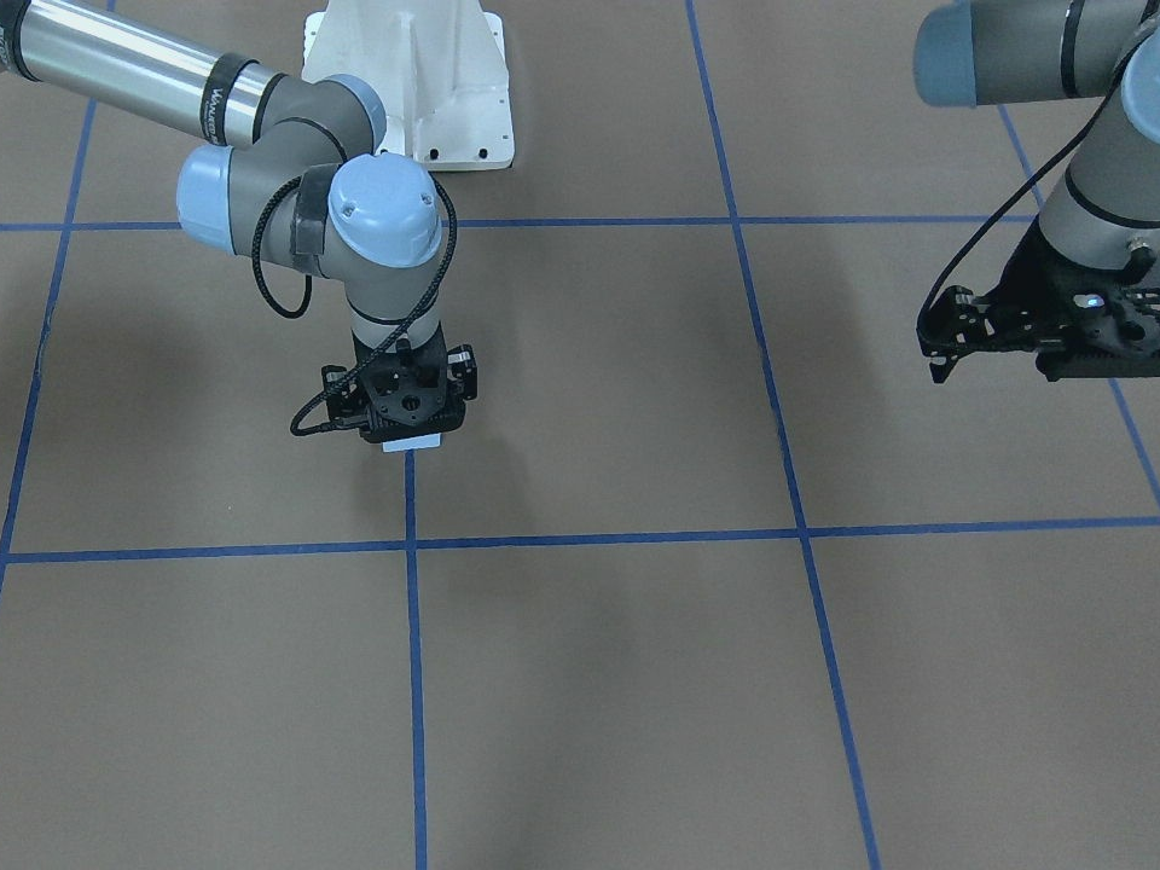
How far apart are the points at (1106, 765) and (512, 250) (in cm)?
78.9
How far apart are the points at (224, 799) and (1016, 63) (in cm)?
84.3
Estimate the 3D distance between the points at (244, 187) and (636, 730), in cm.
57.7
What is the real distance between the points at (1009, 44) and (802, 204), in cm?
46.7
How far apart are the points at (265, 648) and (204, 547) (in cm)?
11.9
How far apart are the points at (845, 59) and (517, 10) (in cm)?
45.5
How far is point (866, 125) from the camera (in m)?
1.10
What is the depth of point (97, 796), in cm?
72.8
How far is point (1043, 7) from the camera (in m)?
0.56
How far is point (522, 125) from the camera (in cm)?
106.2
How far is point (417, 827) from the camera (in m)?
0.72
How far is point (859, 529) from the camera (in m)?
0.86
